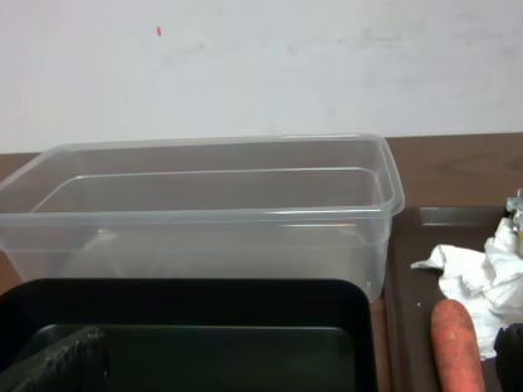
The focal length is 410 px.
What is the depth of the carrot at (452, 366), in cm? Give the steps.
Real size ≈ 2.7 cm
Edges: (436, 370), (481, 361)
Apparent size = √((481 - 436)² + (370 - 361)²) = 46 px
Distance from the camera = focal length × real size / apparent size = 410 × 2.7 / 46 = 24.1 cm
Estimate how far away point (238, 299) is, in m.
0.303
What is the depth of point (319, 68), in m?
0.564
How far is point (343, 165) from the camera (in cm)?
38.7
